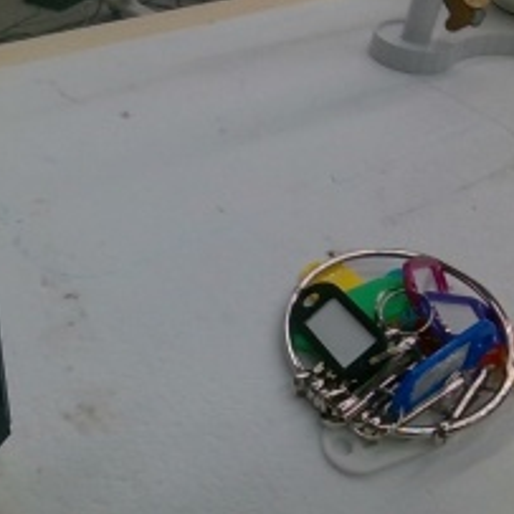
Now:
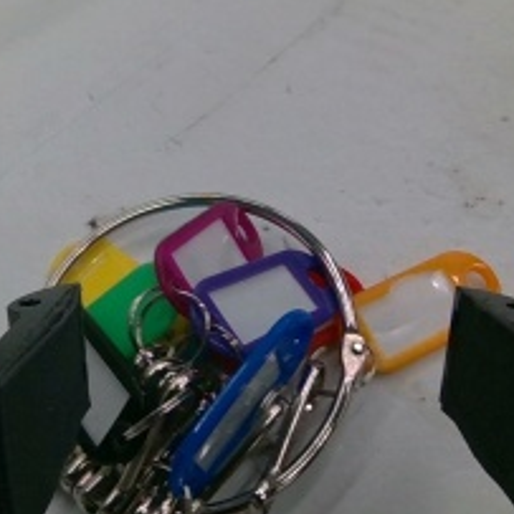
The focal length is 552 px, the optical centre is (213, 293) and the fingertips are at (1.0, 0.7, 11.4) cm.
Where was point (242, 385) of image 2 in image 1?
[448, 354]
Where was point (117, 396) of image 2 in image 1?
[365, 340]
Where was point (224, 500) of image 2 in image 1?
[415, 427]
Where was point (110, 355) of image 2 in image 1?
[361, 318]
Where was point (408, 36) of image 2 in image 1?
out of view
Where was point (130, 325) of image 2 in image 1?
[376, 306]
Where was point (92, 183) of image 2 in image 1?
[331, 230]
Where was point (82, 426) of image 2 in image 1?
[332, 356]
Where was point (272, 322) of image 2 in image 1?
[469, 325]
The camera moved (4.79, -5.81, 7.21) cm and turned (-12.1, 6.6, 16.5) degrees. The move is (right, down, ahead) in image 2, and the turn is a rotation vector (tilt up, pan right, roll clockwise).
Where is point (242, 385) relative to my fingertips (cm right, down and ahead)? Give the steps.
Match in image 1: (448, 354)
Lens distortion: small
Corrected for the turn = (448, 354) rotated by (12.1, -6.6, -16.5) degrees = (370, 180)
Disparity in y = 180 - 385 = -205 px
Pixels from centre = 180 - 293 = -113 px
Depth = (focal length * move down - pixels from centre * move ahead) / disparity = (552 * (-5.81) - (-113) * 7.21) / (-205) = (-3207.12 - (-814.73)) / (-205) = -2392.39 / (-205) = 11.7 cm
Right of the camera = (x - centre x) * depth / focal length = (242 - 213) * 11.7 / 552 = 0.6 cm
Down from the camera = (y - centre y) * depth / focal length = (385 - 293) * 11.7 / 552 = 1.9 cm
Offset = (right, down, depth) - fingertips = (0.6, 1.9, 11.7) - (1.0, 0.7, 11.4) = (-0.4, 1.2, 0.3) cm
Is that point where the fingertips would close? maybe
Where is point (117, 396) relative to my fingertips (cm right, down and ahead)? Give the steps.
Match in image 1: (365, 340)
Lens distortion: small
Corrected for the turn = (365, 340) rotated by (12.1, -6.6, -16.5) degrees = (291, 189)
Disparity in y = 189 - 396 = -207 px
Pixels from centre = 189 - 293 = -104 px
Depth = (focal length * move down - pixels from centre * move ahead) / disparity = (552 * (-5.81) - (-104) * 7.21) / (-207) = (-3207.12 - (-749.84)) / (-207) = -2457.28 / (-207) = 11.9 cm
Right of the camera = (x - centre x) * depth / focal length = (117 - 213) * 11.9 / 552 = -2.1 cm
Down from the camera = (y - centre y) * depth / focal length = (396 - 293) * 11.9 / 552 = 2.2 cm
Offset = (right, down, depth) - fingertips = (-2.1, 2.2, 11.9) - (1.0, 0.7, 11.4) = (-3.1, 1.5, 0.5) cm
Is that point where the fingertips would close? maybe
